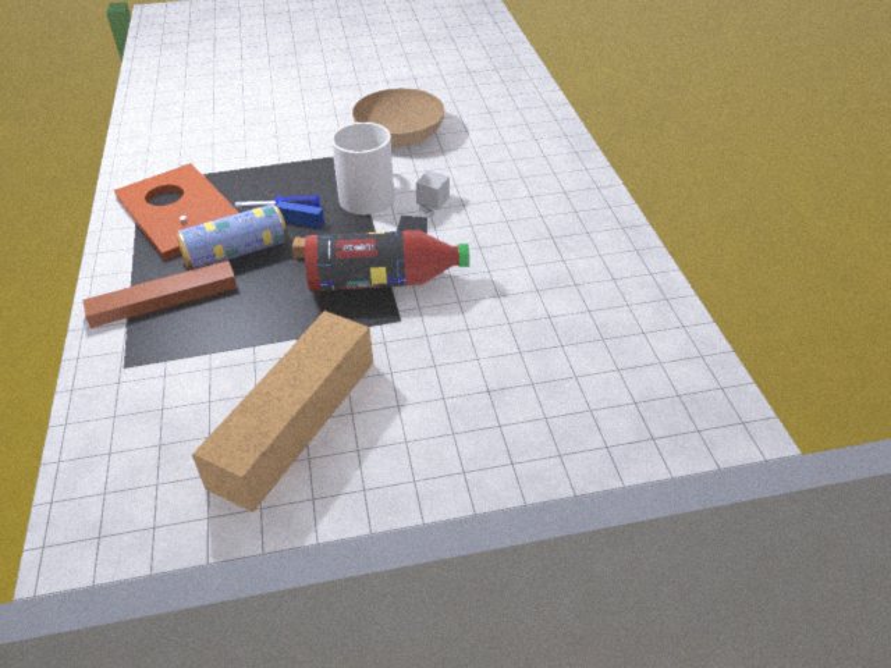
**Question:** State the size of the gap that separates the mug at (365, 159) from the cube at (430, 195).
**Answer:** roughly 3.3 cm

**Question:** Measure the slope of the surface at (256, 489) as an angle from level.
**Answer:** roughly 90 degrees

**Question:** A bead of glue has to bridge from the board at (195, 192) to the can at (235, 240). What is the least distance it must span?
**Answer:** roughly 1.0 cm

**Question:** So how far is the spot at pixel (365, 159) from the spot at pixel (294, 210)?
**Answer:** roughly 12.4 cm

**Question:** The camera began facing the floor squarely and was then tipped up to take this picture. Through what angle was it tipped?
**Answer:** roughly 46 degrees

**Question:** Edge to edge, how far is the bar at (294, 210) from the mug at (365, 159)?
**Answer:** roughly 4.0 cm

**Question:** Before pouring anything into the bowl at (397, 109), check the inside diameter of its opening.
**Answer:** roughly 14.3 cm

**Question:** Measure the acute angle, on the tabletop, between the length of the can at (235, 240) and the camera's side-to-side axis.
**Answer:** roughly 27 degrees

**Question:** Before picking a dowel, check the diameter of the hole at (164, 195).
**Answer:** roughly 5.5 cm

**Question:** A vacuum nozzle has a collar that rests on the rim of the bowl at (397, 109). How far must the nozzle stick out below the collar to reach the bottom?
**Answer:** roughly 4.1 cm

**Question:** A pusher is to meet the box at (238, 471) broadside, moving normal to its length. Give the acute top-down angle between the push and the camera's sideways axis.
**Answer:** roughly 28 degrees

